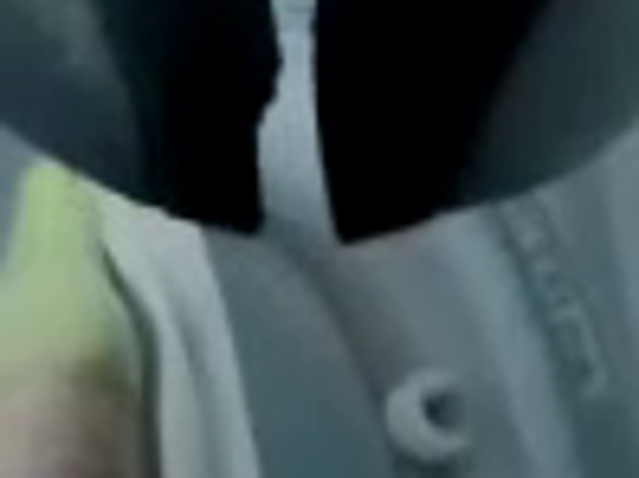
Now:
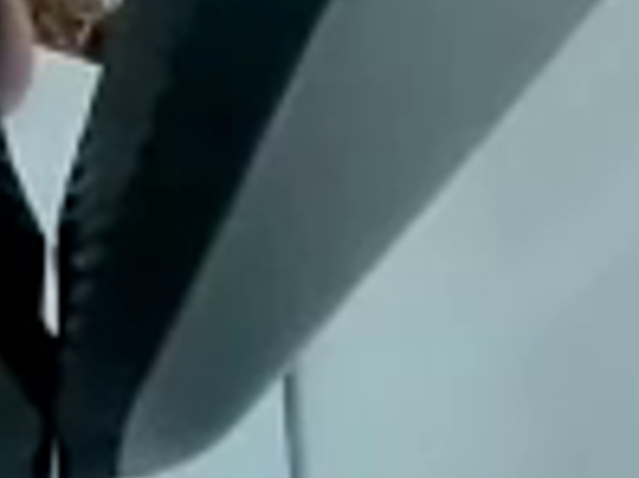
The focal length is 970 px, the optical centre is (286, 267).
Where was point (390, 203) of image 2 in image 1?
moved
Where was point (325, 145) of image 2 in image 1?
moved
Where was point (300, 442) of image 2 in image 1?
out of view
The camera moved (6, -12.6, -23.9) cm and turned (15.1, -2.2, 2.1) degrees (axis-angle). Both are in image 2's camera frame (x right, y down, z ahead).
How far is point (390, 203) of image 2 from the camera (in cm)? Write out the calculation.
In image 1: it moved, so can't triangulate
Estimated depth ≈ 9.2 cm
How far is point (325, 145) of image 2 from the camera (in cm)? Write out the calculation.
In image 1: it moved, so can't triangulate
Estimated depth ≈ 8.5 cm
